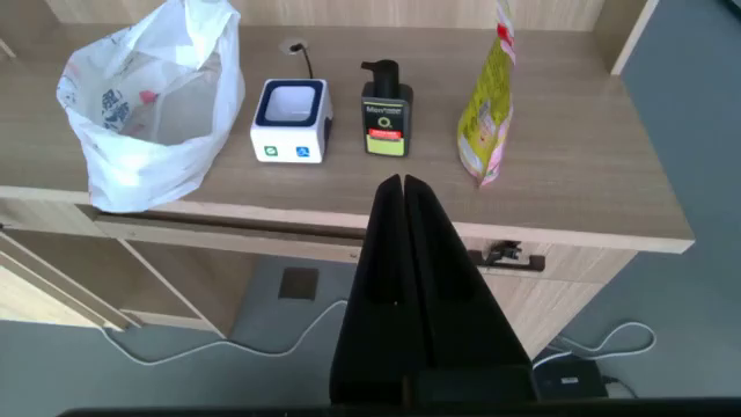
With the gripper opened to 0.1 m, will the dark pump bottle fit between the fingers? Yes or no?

yes

